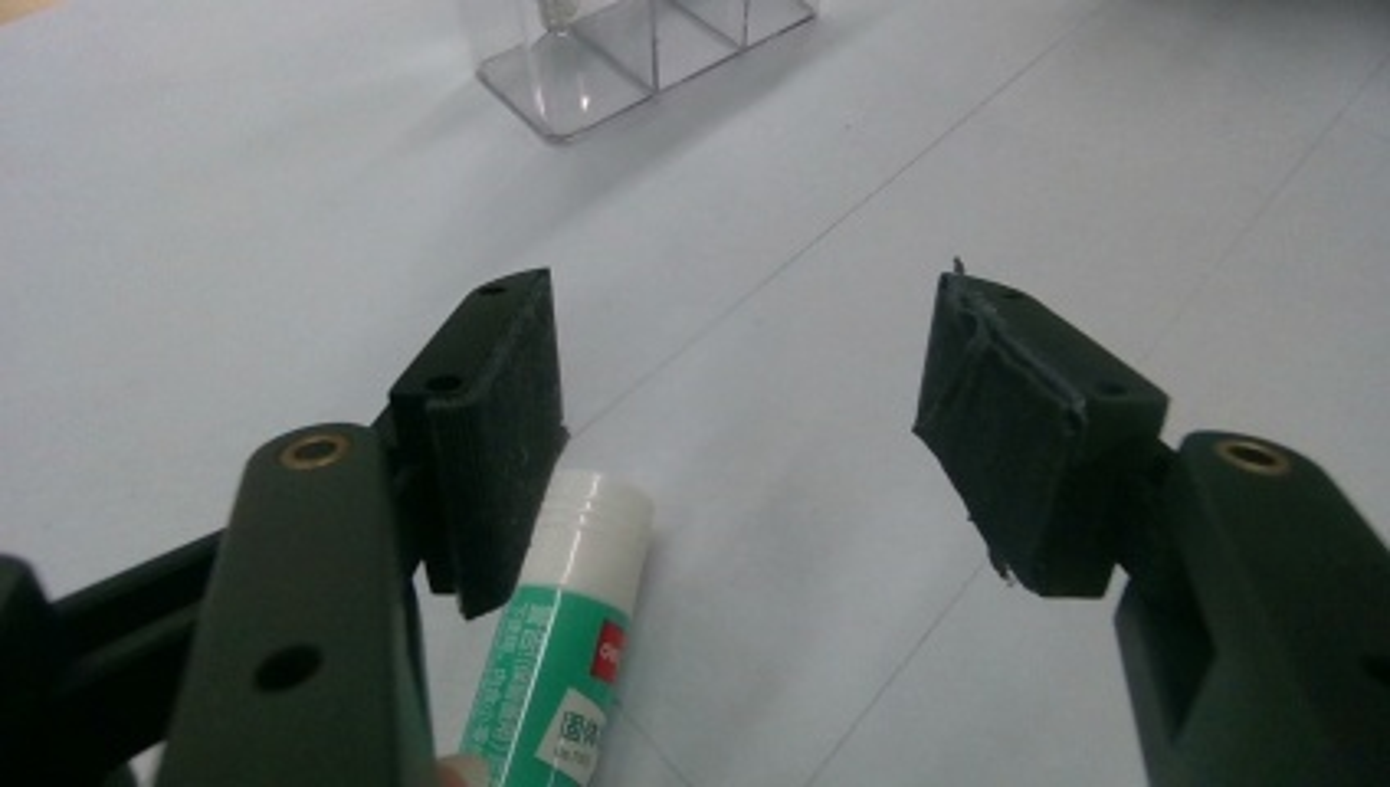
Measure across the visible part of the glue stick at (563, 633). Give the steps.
Physical span ≈ 2.4 cm
Opposite edges: (501, 617), (624, 650)
Span in pixels = √((624 - 501)² + (650 - 617)²) = 127 px
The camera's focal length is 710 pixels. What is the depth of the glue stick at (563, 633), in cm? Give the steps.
Depth = focal length × physical span / span in pixels = 710 × 2.4 / 127 = 13.4 cm
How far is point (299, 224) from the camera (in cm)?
21.9
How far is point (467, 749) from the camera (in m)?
0.12
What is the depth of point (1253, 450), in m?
0.07
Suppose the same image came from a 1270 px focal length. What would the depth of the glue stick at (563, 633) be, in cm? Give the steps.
Depth = focal length × physical span / span in pixels = 1270 × 2.4 / 127 = 24.0 cm
